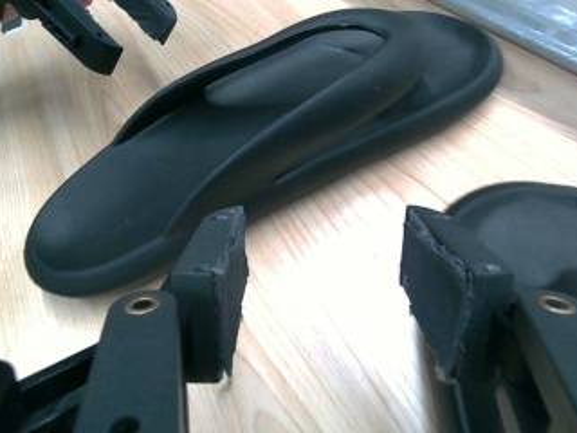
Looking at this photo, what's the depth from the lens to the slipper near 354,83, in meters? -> I'd estimate 0.174 meters.
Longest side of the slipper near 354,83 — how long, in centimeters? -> Estimated 28.4 centimeters.
